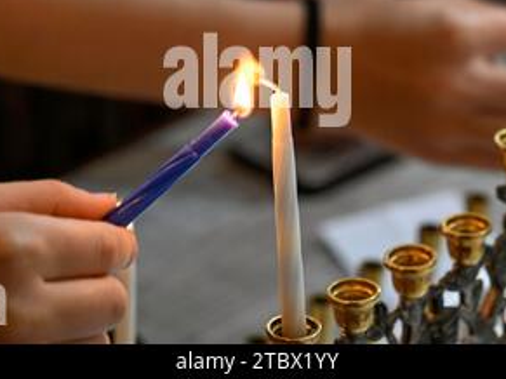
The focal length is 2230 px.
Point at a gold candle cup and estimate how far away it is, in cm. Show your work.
Position in the image: (411, 268)
Edge pixels: (409, 244), (411, 299)
Apparent span = sqrt((411 - 409)^2 + (299 - 244)^2) = 55 px
Actual span: about 2.1 cm
Distance from the camera = focal length * actual span / apparent span = 2230 * 2.1 / 55 = 85.1 cm
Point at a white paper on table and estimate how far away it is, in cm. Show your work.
Position in the image: (388, 232)
Edge pixels: (331, 251), (465, 206)
Apparent span = sqrt((465 - 331)^2 + (251 - 206)^2) = 141 px
Actual span: about 7.5 cm
Distance from the camera = focal length * actual span / apparent span = 2230 * 7.5 / 141 = 118.6 cm
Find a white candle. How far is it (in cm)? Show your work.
Position in the image: (287, 219)
Edge pixels: (279, 91), (294, 338)
Apparent span = sqrt((294 - 279)^2 + (338 - 91)^2) = 247 px
Actual span: about 8.6 cm
Distance from the camera = focal length * actual span / apparent span = 2230 * 8.6 / 247 = 77.6 cm
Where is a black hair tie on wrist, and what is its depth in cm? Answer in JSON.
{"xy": [312, 46], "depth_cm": 116.7}
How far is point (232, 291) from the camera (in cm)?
113.9
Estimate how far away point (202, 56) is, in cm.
116.2
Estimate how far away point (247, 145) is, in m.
1.268
